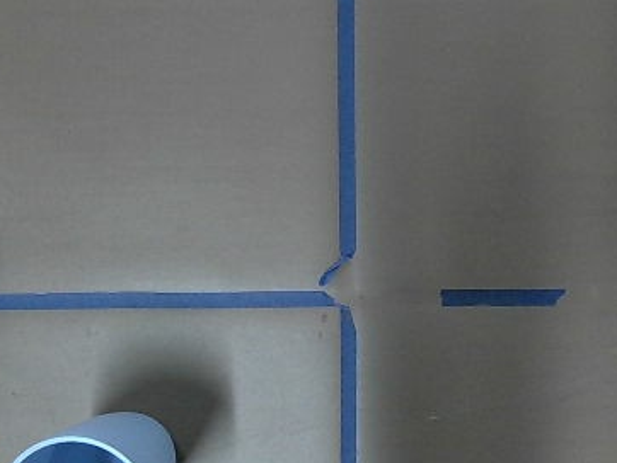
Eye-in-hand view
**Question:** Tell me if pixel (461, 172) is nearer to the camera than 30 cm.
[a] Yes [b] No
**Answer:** [b]

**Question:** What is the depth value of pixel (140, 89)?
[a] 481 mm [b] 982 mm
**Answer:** [a]

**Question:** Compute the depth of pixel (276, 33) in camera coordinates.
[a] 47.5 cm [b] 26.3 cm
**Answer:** [a]

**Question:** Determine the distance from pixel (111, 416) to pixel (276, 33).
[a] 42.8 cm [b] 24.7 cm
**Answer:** [b]

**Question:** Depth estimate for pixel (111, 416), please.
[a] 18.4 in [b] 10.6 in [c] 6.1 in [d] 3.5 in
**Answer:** [a]

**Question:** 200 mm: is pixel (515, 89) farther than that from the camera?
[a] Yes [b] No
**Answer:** [a]

